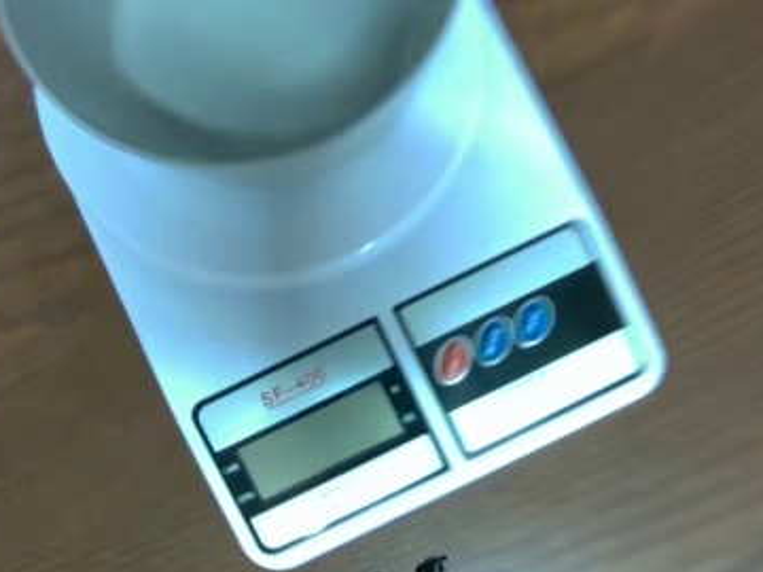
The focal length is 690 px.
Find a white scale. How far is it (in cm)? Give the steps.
Pixel: (395, 329)
Endpoints: (142, 343), (565, 146)
Size in the image = sqrt((565 - 142)^2 + (343 - 146)^2) = 467 px
Real size ≈ 15.2 cm
Distance = focal length * real size / size in the image = 690 * 15.2 / 467 = 22.5 cm
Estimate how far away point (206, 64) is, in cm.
21.1
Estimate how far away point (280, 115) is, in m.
0.210
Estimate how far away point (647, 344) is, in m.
0.226
